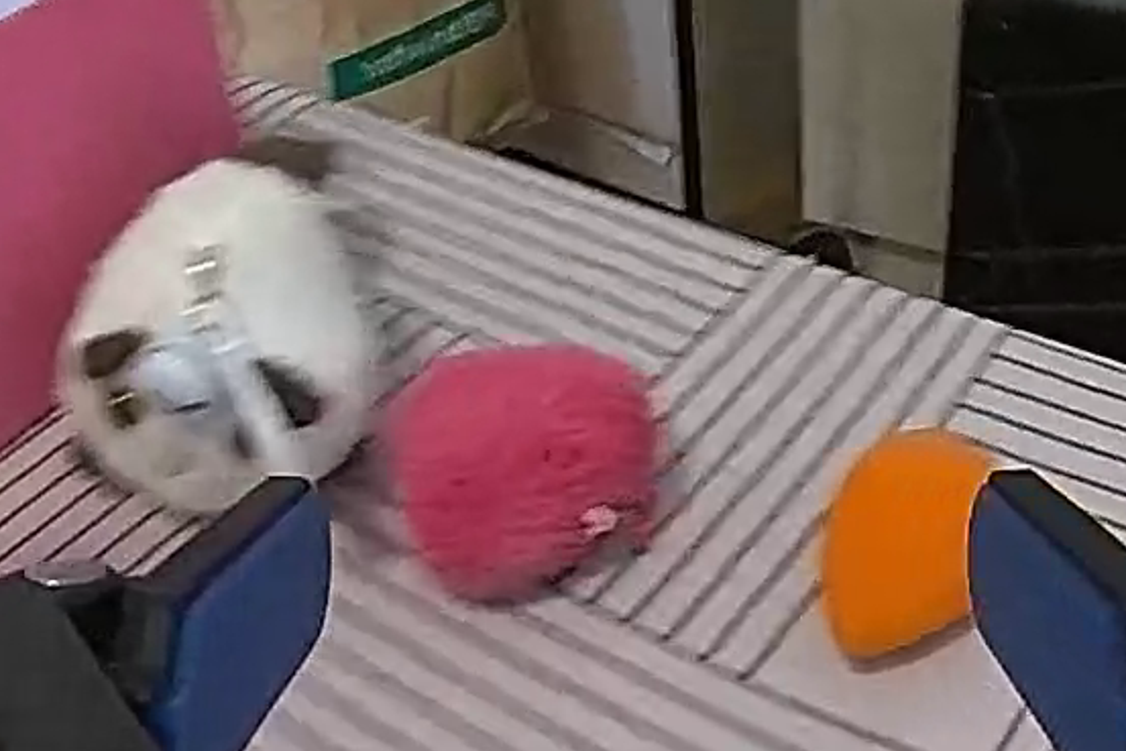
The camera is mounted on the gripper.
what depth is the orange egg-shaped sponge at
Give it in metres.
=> 0.288 m, roughly.
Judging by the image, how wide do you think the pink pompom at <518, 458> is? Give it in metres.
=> About 0.057 m across.
